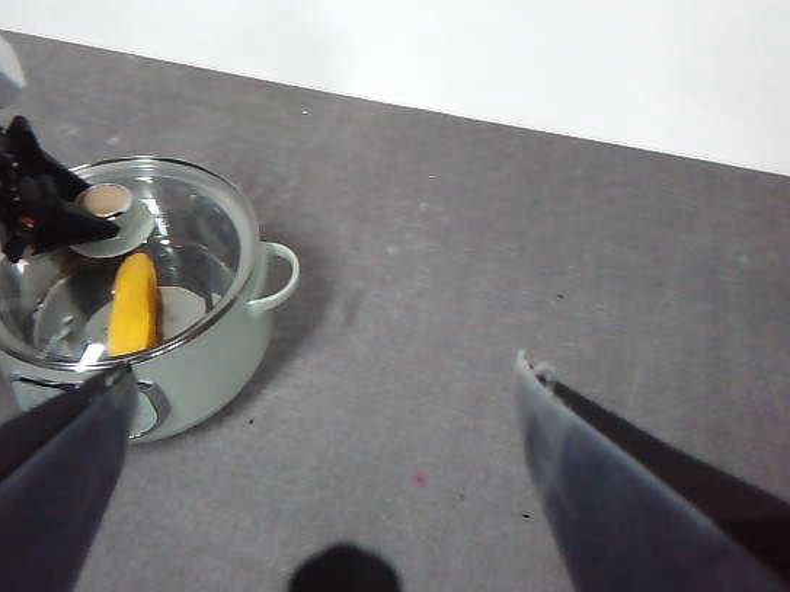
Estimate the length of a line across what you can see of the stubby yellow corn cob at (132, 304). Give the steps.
Actual size ≈ 3.7 cm
Edges: (113, 304), (157, 306)
Size in pixels = sqrt((157 - 113)^2 + (306 - 304)^2) = 44 px
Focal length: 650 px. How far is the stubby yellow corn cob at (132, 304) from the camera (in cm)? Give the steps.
Depth = focal length * actual size / size in pixels = 650 * 3.7 / 44 = 54.7 cm
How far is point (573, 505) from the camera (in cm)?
10.8
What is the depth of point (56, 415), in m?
0.100
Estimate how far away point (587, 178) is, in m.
0.817
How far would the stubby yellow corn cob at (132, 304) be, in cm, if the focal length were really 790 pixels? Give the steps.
Depth = focal length * actual size / size in pixels = 790 * 3.7 / 44 = 66.4 cm
